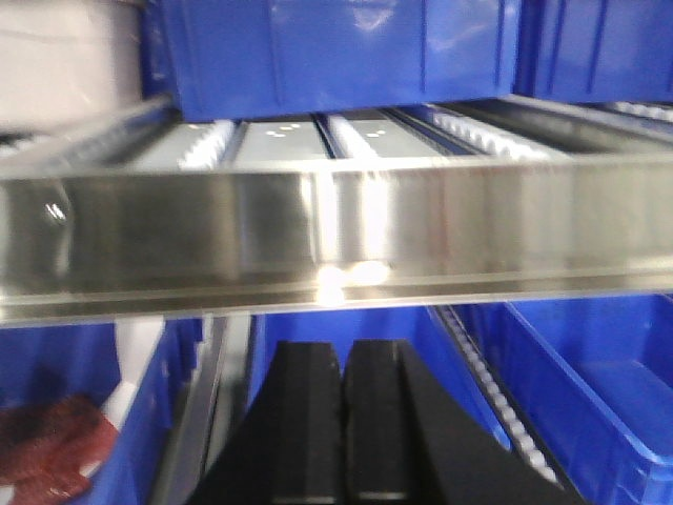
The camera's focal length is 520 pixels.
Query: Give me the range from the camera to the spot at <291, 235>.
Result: 31.5 centimetres
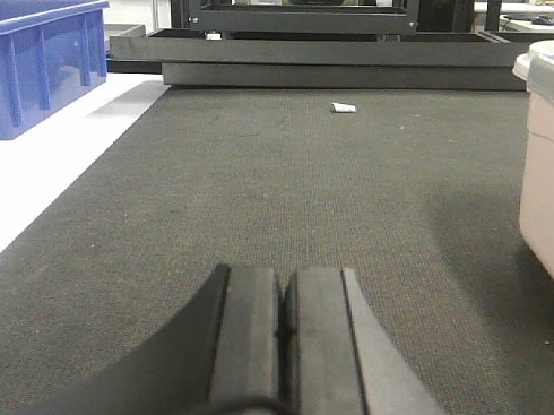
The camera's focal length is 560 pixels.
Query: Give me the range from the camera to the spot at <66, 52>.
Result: 88.1 centimetres
